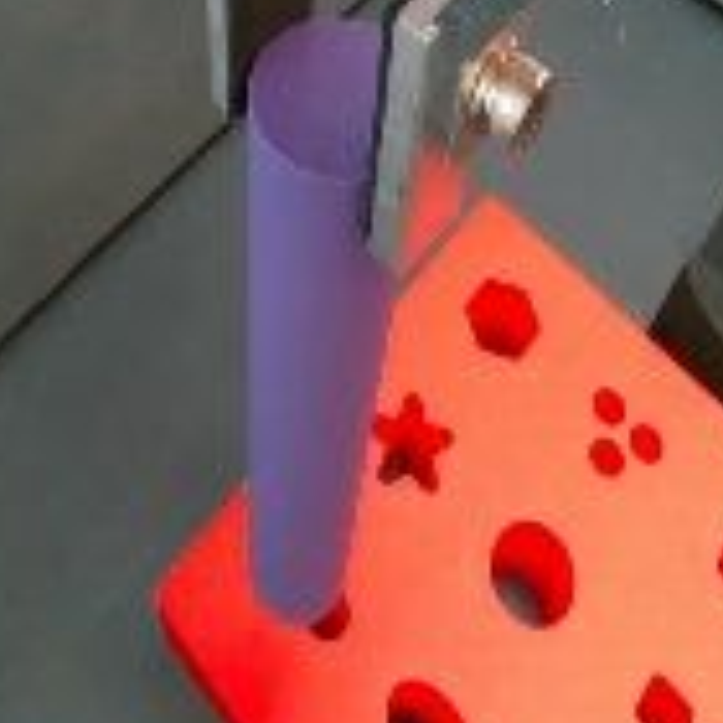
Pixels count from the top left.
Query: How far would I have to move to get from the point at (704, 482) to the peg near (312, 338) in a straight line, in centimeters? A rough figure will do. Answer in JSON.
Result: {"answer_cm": 26}
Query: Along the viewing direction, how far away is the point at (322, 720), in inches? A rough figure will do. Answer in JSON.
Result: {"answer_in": 13}
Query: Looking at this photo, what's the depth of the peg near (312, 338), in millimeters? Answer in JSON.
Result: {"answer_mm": 180}
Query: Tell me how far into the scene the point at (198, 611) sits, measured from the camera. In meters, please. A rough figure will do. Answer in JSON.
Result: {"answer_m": 0.33}
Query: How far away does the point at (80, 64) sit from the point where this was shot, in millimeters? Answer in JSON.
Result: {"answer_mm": 430}
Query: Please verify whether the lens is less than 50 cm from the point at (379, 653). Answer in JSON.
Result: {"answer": true}
